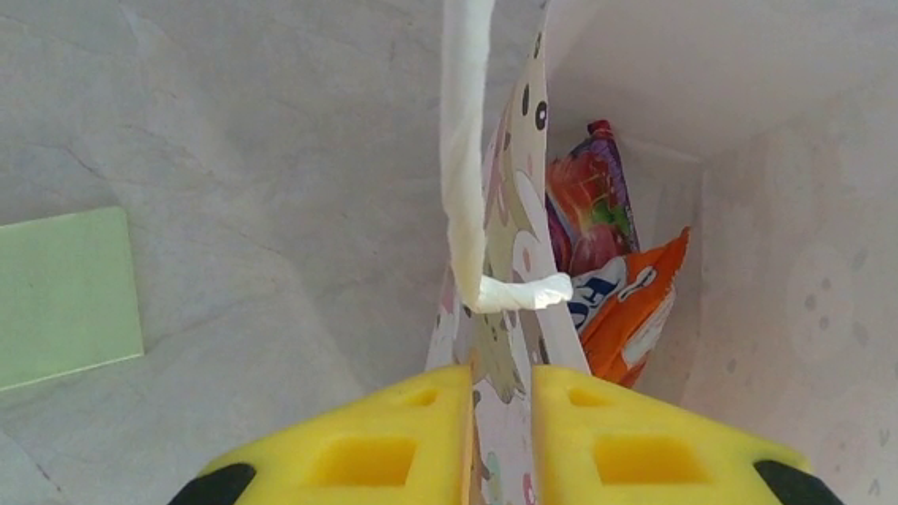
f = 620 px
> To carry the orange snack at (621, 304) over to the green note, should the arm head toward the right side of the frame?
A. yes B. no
B.
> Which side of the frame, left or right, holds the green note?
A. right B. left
B.
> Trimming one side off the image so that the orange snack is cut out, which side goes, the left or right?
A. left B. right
B.
